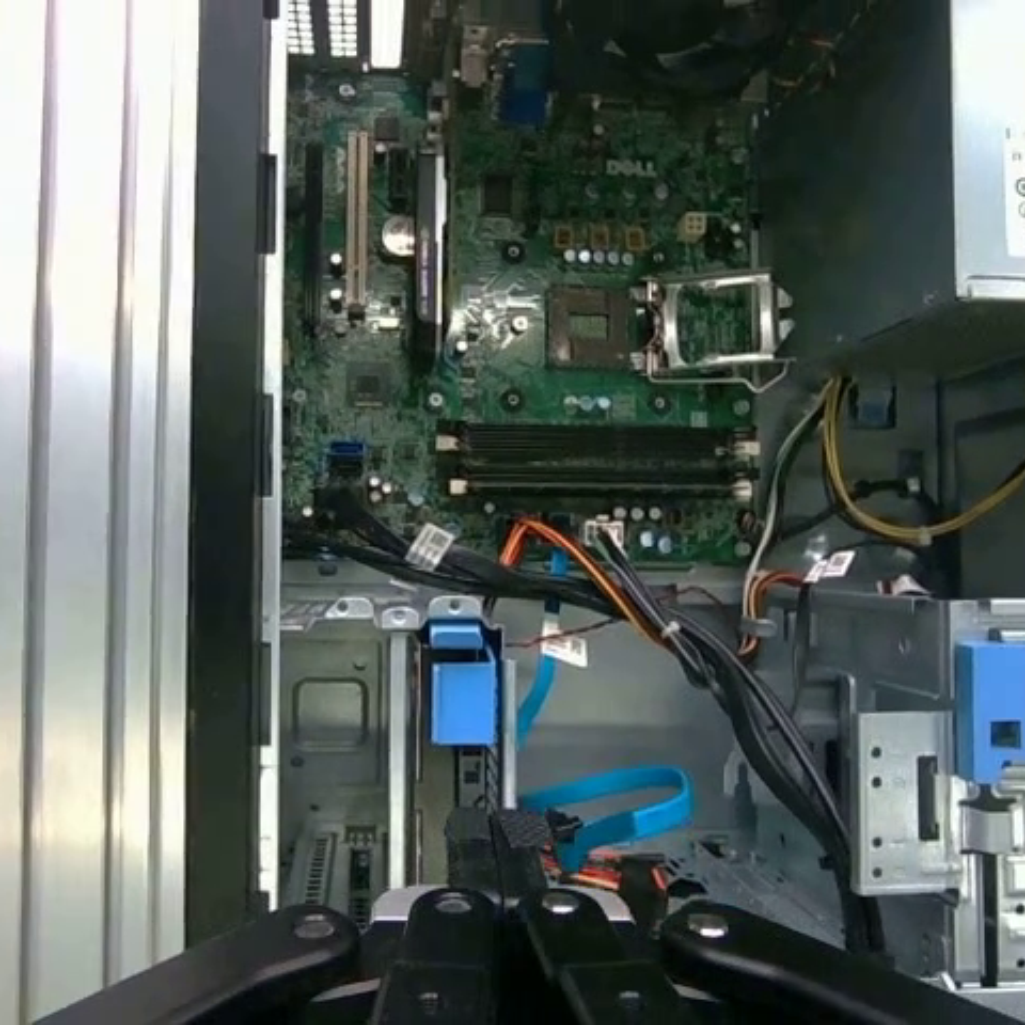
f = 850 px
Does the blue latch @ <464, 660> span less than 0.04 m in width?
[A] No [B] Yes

B

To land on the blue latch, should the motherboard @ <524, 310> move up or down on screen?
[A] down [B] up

A

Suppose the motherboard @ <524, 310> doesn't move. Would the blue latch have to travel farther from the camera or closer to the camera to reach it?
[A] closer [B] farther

B

